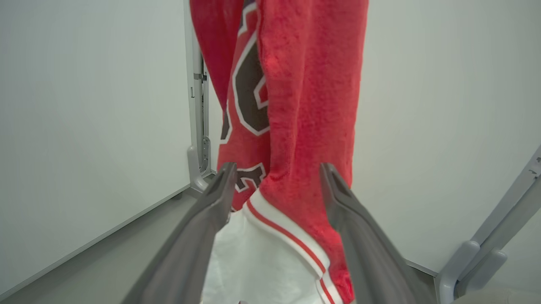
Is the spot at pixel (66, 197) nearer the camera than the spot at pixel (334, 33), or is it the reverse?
Depth-wise, of the spot at pixel (66, 197) and the spot at pixel (334, 33), the nearer is the spot at pixel (334, 33).
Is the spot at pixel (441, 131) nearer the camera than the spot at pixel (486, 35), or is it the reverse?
Depth-wise, of the spot at pixel (441, 131) and the spot at pixel (486, 35), the nearer is the spot at pixel (486, 35).
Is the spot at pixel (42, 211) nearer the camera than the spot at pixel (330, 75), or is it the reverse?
Depth-wise, of the spot at pixel (42, 211) and the spot at pixel (330, 75), the nearer is the spot at pixel (330, 75).
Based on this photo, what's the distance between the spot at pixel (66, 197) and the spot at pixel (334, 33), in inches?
distance from the spot at pixel (66, 197) to the spot at pixel (334, 33) is roughly 26.5 inches
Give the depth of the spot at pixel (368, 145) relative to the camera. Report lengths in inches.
The z-distance from the camera to the spot at pixel (368, 145) is 23.8 inches.
